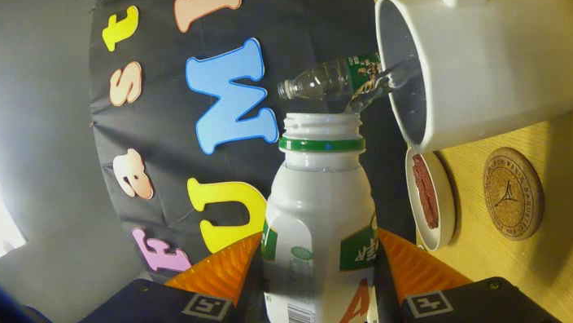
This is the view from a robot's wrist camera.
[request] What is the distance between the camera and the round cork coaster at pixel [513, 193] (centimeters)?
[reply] 14.1
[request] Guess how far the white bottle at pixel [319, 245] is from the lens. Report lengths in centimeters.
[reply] 10.1
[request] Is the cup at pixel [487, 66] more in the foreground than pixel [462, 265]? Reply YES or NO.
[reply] YES
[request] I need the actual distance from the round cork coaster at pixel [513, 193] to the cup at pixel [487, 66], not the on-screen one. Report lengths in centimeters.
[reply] 14.5
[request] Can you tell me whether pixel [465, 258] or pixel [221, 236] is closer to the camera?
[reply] pixel [465, 258]
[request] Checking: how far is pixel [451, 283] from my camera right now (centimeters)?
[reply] 7.8
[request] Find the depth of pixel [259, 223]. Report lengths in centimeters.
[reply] 87.3
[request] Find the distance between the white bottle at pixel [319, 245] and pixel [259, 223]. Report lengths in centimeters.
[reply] 80.5
